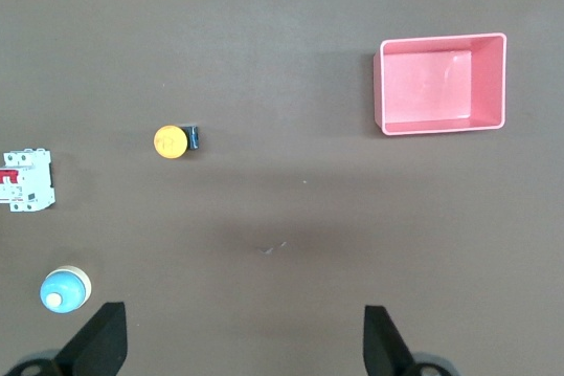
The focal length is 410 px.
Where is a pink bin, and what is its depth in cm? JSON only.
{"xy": [436, 85], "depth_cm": 53.3}
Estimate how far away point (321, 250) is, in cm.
57.4
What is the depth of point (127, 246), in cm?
57.7
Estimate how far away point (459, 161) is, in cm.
55.1
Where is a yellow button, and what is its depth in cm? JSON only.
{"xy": [170, 137], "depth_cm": 47.0}
